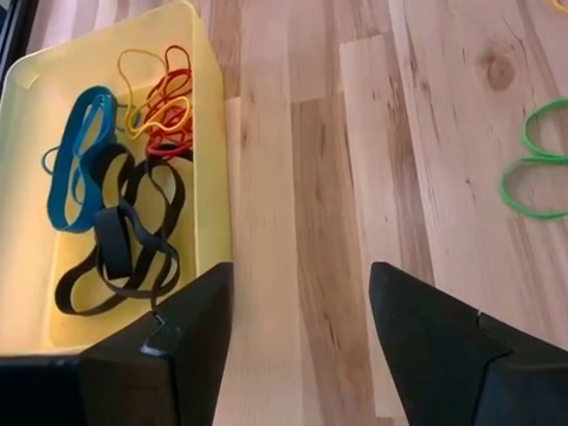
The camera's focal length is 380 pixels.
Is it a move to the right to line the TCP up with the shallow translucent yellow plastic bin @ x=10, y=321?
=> nope
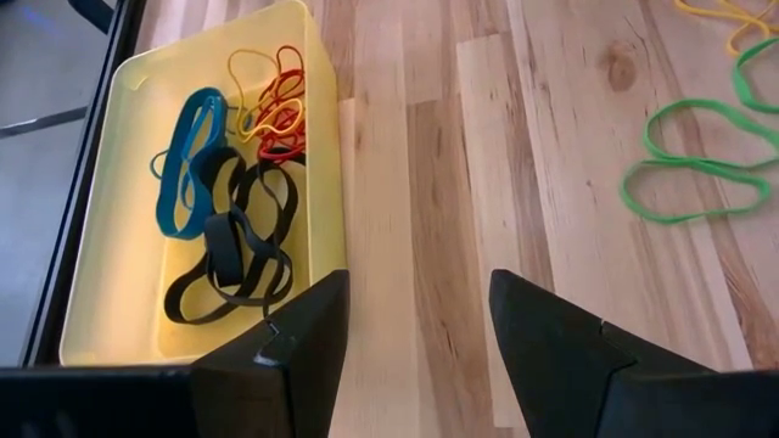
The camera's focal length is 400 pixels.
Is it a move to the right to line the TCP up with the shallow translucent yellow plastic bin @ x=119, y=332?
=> nope
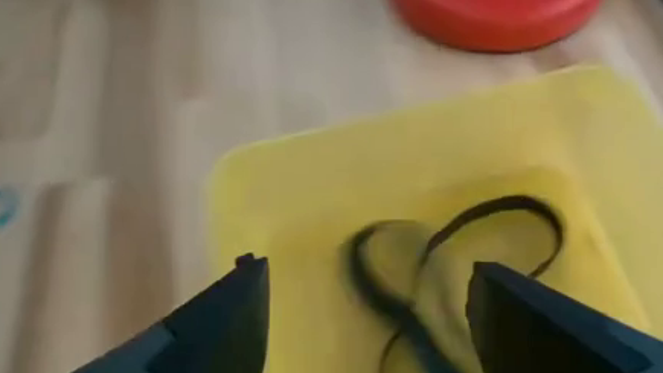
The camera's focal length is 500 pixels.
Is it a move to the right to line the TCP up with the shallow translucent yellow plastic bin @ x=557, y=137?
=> yep
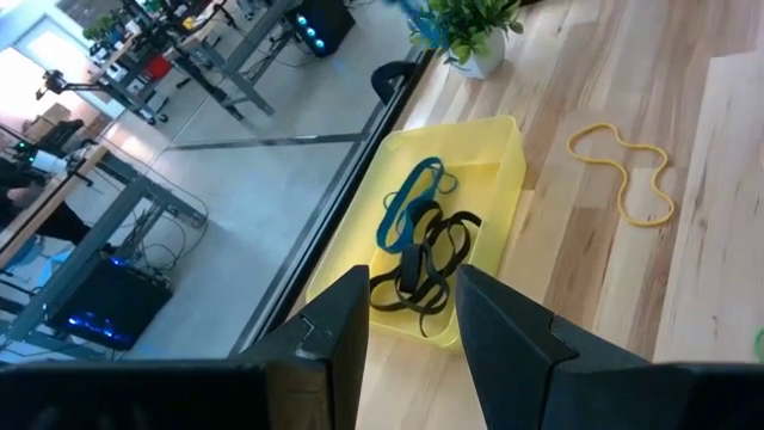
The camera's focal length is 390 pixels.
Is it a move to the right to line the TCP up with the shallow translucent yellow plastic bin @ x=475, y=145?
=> yep
